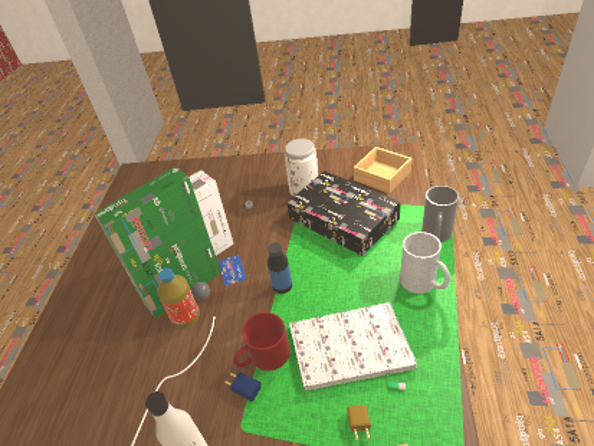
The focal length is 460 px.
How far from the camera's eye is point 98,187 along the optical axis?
2457mm

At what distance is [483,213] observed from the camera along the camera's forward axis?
2.01 meters

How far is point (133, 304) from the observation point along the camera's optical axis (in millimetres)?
1060

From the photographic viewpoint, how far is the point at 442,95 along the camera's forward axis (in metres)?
2.70

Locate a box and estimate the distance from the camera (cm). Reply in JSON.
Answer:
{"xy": [160, 235], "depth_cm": 91.8}

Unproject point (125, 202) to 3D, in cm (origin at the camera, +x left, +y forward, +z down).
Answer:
(33.7, 86.4, -4.1)

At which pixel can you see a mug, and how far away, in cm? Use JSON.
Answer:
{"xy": [262, 337], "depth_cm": 95.9}

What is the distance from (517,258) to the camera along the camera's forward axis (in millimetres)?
1827

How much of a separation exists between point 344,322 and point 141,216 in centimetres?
46.2

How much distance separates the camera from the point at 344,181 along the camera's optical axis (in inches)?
47.73

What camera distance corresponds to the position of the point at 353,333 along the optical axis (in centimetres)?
93.5

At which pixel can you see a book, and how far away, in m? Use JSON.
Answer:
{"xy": [351, 347], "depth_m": 0.912}

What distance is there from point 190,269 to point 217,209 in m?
0.16

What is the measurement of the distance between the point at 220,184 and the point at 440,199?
0.61 metres

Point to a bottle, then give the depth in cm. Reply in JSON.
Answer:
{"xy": [179, 436], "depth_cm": 67.3}

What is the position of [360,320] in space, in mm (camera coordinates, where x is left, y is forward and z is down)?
(-125, 955, 199)

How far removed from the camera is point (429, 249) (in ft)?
3.29
